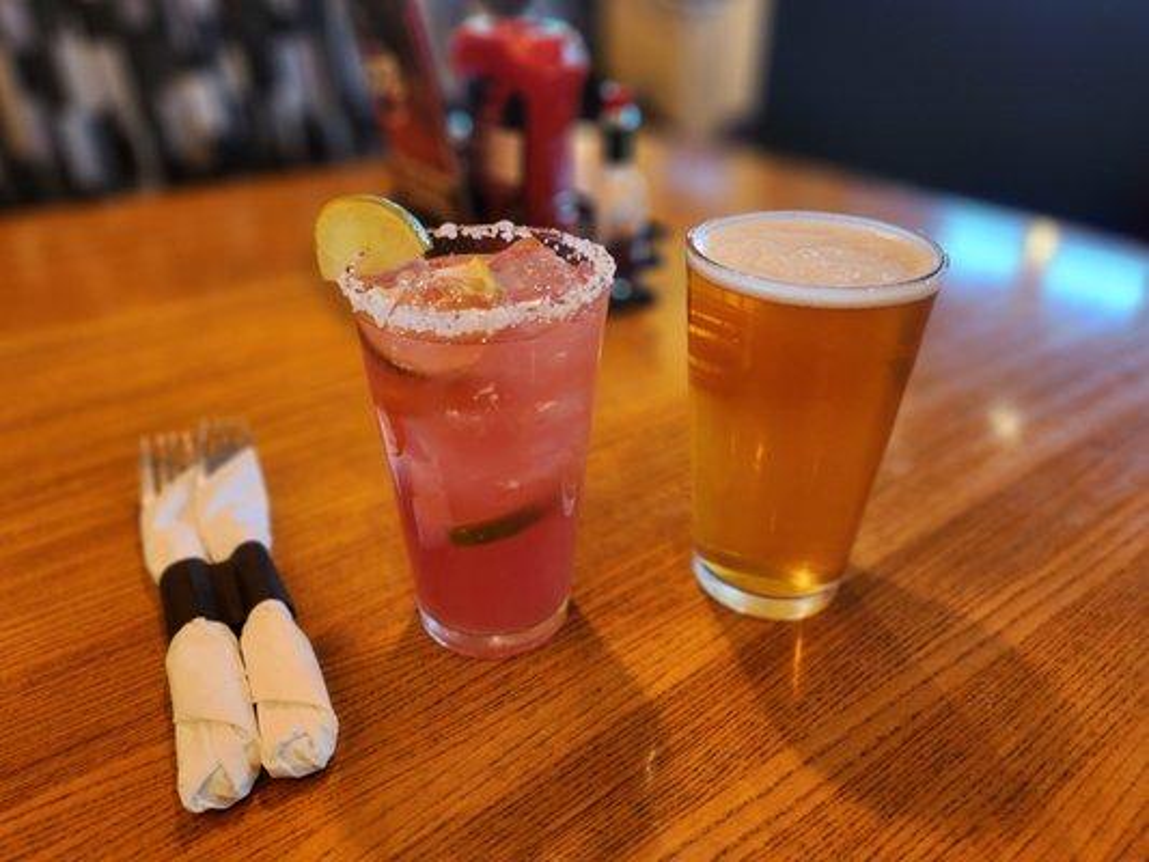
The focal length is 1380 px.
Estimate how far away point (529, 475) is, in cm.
50.7
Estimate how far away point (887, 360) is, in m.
0.507
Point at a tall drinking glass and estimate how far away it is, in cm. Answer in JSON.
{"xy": [488, 421], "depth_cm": 48.8}
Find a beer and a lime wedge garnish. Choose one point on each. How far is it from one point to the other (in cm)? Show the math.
Beer: at (796, 395), depth ≈ 51.2 cm
Lime wedge garnish: at (367, 235), depth ≈ 49.4 cm
Difference in the image plane ≈ 16.6 cm
Depth difference = 51.2 - 49.4 = 1.8 cm
Distance = √(difference in the image plane² + depth difference²) = √(16.6² + 1.8²) = 16.7 cm
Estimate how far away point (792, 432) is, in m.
0.521
